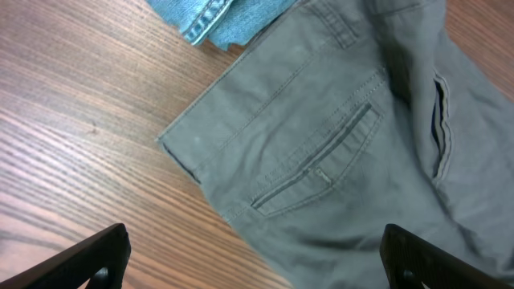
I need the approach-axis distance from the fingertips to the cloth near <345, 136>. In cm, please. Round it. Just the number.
14
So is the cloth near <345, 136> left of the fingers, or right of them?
right
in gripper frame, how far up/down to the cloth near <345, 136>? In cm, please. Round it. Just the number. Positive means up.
-2
